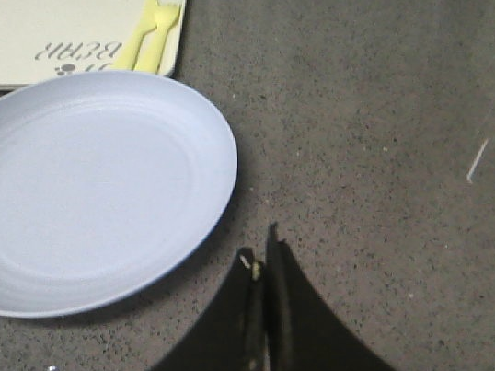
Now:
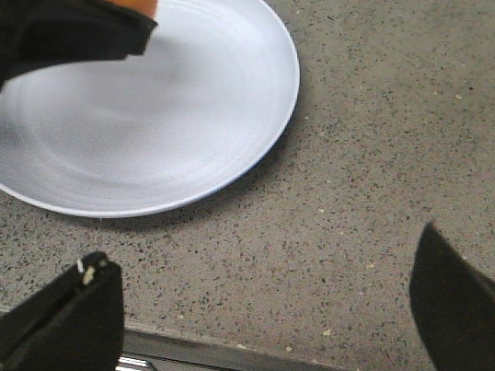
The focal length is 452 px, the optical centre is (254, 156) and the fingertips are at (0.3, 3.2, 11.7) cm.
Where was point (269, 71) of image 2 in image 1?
[211, 152]
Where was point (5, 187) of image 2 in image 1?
out of view
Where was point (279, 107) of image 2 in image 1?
[222, 184]
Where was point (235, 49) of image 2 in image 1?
[179, 137]
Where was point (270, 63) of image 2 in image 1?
[211, 145]
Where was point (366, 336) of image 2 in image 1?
out of view
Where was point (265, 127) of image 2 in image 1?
[211, 204]
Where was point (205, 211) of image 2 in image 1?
[164, 292]
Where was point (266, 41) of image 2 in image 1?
[205, 126]
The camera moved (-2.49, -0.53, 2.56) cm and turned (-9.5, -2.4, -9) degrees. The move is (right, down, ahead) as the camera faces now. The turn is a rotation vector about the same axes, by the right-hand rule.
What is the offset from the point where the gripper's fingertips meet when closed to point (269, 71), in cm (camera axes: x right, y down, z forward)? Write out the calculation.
Match in image 1: (211, 152)
Lens distortion: small
Corrected for the turn = (211, 152) rotated by (9.5, 2.4, 9) degrees = (237, 71)
Disparity in x = 237 − 269 = -32 px
Pixels from centre = 237 − 254 = -17 px
Depth = (focal length × move right − pixels from centre × move ahead) ÷ disparity = (452 × (-2.49) − (-17) × 2.56) ÷ (-32) = (-1125.48 − (-43.52)) ÷ (-32) = -1081.96 ÷ (-32) = 33.8 cm
Right of the camera = (x − centre x) × depth ÷ focal length = (269 − 254) × 33.8 ÷ 452 = 1.1 cm
Down from the camera = (y − centre y) × depth ÷ focal length = (71 − 156) × 33.8 ÷ 452 = -6.4 cm
Offset = (right, down, depth) − fingertips = (1.1, -6.4, 33.8) − (0.3, 3.2, 11.7) = (0.8, -9.6, 22.1) cm
Between the fingers? no
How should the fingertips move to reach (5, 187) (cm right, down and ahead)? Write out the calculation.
Match in image 1: out of view, so can't triangulate
Depth ≈ 25.0 cm
Right of the camera = (x − centre x) × depth ÷ focal length = (5 − 254) × 25.0 ÷ 452 = -13.8 cm
Down from the camera = (y − centre y) × depth ÷ focal length = (187 − 156) × 25.0 ÷ 452 = 1.7 cm
Offset = (right, down, depth) − fingertips = (-13.8, 1.7, 25.0) − (0.3, 3.2, 11.7) = (-14.1, -1.5, 13.3) cm
Between the fingers? no
